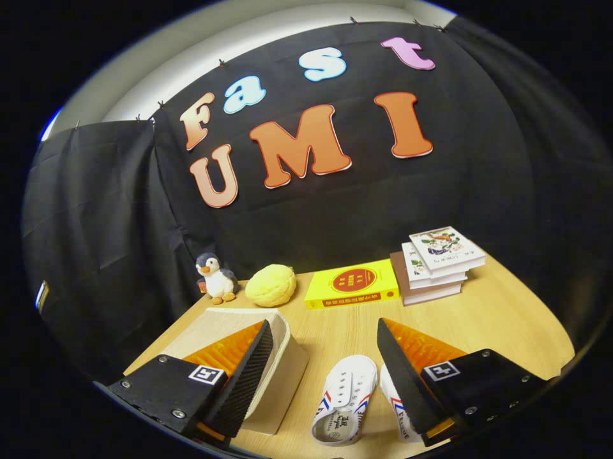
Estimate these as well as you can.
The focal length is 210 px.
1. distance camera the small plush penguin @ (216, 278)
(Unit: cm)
74
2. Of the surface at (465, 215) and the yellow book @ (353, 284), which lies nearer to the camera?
yellow book @ (353, 284)
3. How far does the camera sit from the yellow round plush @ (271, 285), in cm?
60
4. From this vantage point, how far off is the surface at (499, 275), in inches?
15
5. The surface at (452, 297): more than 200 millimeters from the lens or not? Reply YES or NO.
YES
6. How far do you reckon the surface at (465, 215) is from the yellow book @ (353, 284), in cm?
55
